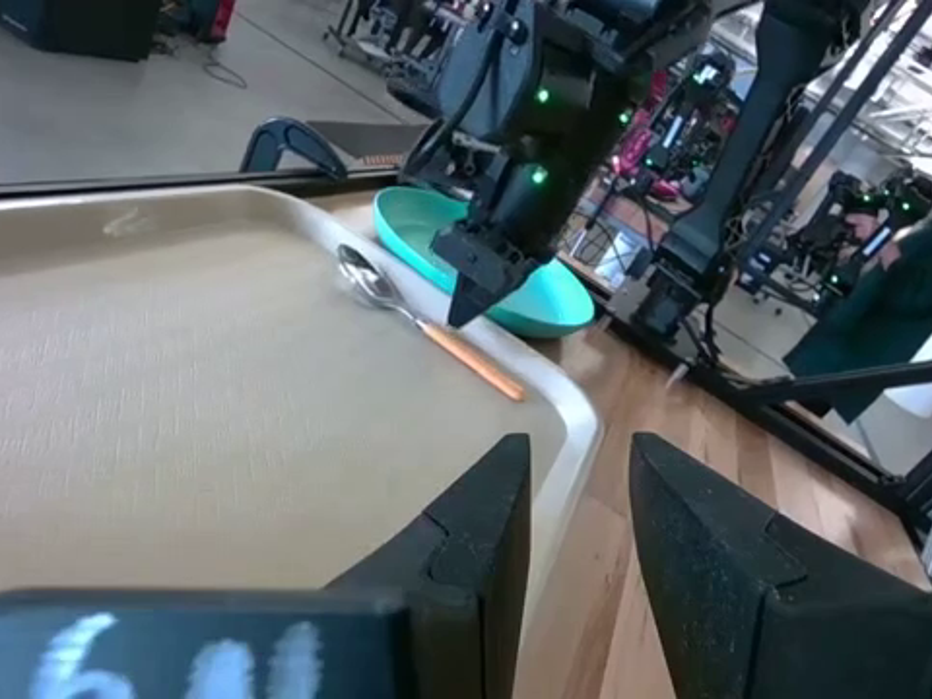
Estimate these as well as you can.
To line up with the orange handle, the gripper must shift left.
The gap between the jaw tips and the spoon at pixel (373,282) is about 0.420 m.
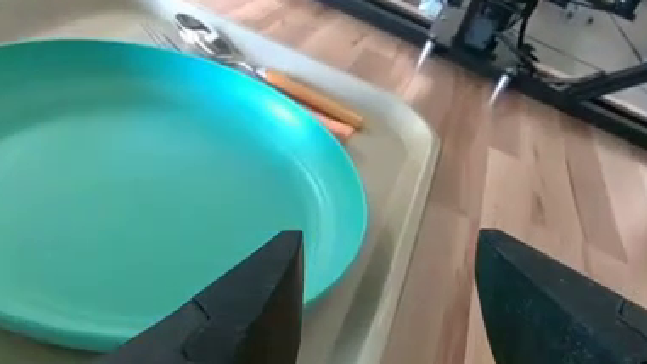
To line up with the teal plate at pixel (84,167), the gripper must shift left.
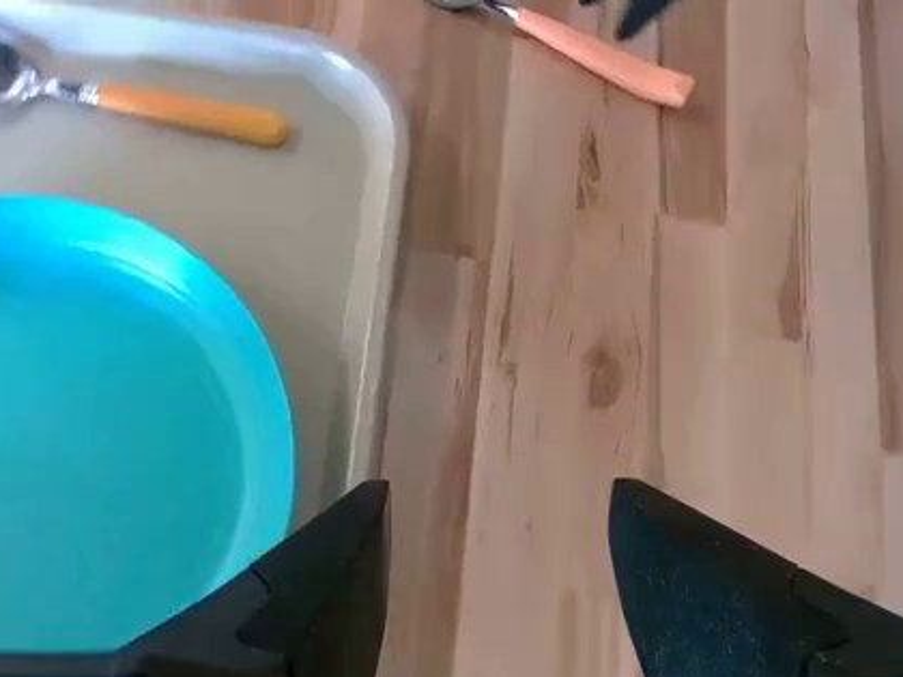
To line up with the teal plate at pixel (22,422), the gripper must shift left.
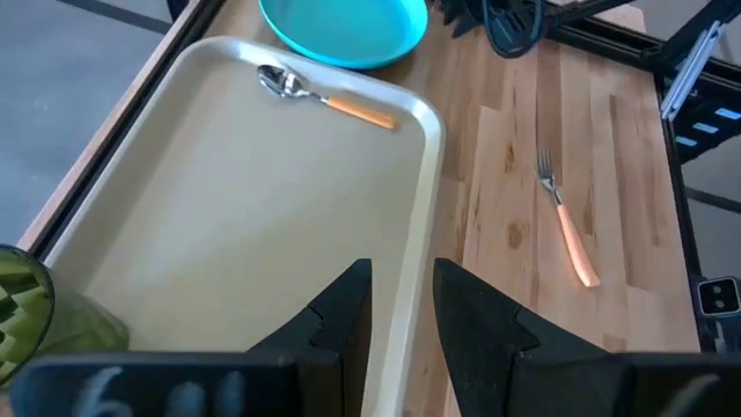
To line up with the spoon, the gripper must shift left.
